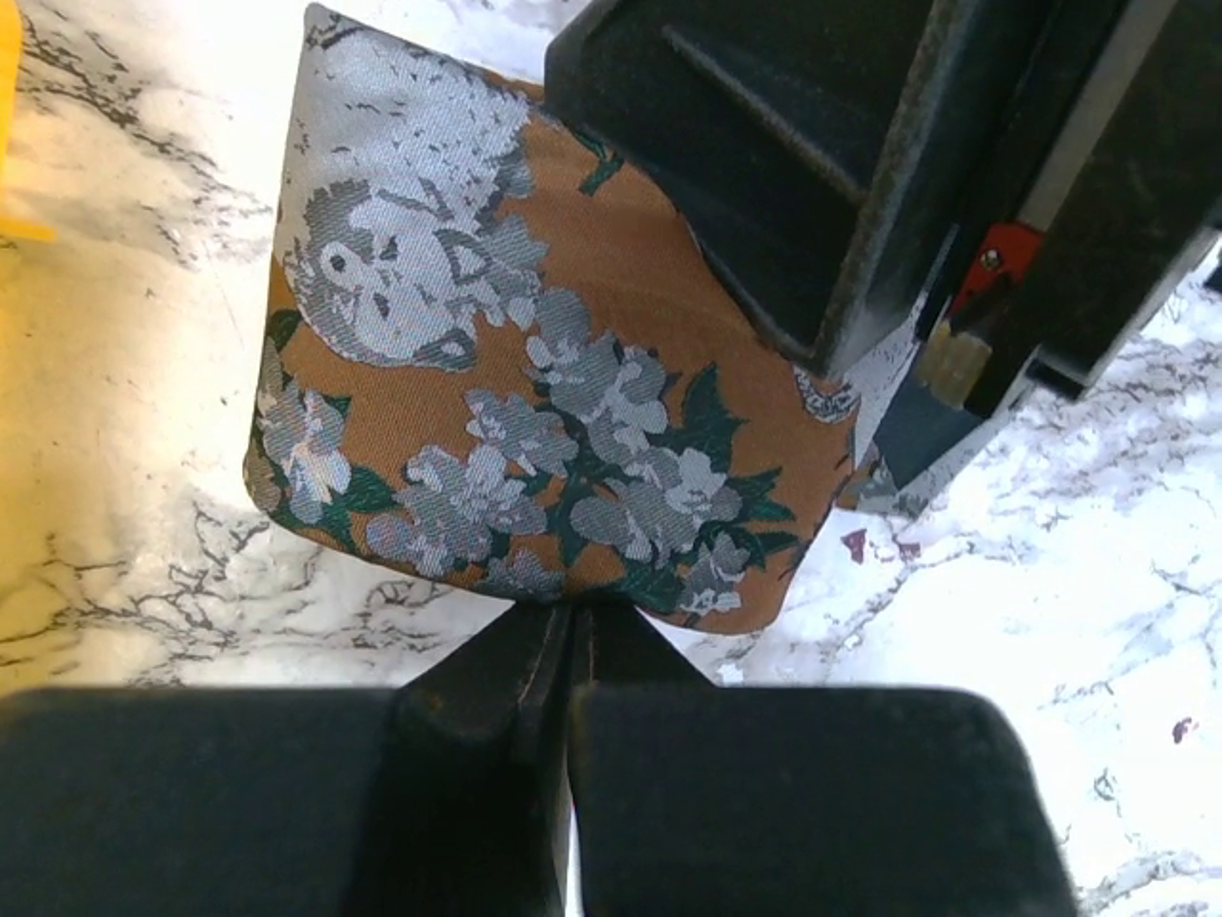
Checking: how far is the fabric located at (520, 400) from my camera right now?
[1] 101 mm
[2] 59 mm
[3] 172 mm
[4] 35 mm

[1] 101 mm

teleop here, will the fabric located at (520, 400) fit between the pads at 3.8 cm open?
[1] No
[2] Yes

[1] No

